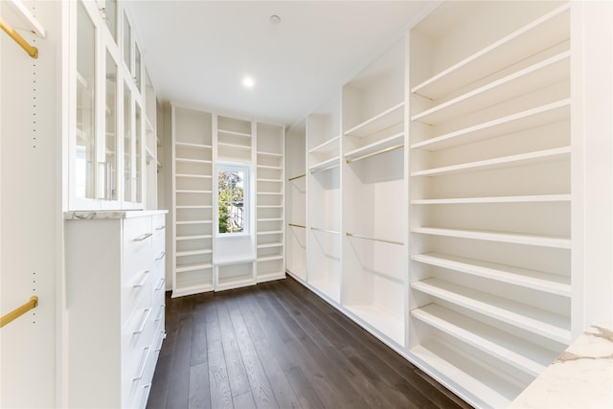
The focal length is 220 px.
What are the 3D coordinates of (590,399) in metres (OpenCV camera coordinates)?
(0.55, 0.38, 0.43)

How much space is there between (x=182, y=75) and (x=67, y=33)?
180 cm

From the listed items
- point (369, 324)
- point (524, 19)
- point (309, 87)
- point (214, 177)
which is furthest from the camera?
point (214, 177)

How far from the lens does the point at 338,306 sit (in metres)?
2.72

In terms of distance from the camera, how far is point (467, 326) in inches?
60.7

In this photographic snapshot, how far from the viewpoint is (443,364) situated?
161 centimetres

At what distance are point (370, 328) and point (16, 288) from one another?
239cm

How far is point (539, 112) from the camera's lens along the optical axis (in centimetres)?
112

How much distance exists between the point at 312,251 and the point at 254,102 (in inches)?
91.8

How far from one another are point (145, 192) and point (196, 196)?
1.19 metres

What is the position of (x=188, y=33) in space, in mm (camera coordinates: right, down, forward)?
(-994, -1440, 1870)

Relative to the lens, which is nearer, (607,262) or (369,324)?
(607,262)

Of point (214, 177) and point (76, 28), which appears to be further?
point (214, 177)

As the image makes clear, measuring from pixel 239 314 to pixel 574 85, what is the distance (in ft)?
10.3

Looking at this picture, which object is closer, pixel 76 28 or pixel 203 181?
pixel 76 28

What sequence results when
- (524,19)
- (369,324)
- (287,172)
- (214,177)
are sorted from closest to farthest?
(524,19) < (369,324) < (214,177) < (287,172)

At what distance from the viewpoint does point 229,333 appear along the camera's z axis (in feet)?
7.25

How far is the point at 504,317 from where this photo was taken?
48.8 inches

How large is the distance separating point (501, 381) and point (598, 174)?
137 cm

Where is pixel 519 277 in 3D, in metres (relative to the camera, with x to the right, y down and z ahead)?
(1.15, 0.39, 1.20)

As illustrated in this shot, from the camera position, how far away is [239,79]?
8.31ft

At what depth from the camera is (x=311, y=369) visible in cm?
173

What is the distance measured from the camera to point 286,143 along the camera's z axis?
4.21 m
